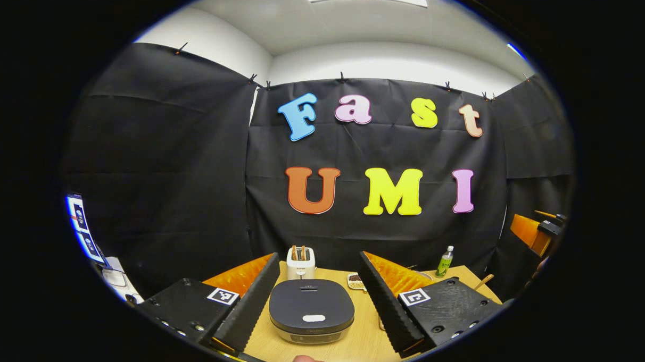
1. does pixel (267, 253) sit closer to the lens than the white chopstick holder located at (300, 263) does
no
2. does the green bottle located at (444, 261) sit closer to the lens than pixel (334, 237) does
yes
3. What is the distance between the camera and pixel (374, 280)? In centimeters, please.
I'd say 9.4 centimeters.
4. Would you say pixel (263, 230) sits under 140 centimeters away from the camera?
yes
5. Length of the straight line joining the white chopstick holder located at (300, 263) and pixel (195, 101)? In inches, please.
Somewhere around 39.1 inches.
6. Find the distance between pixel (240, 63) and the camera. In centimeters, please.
Approximately 115.0 centimeters.
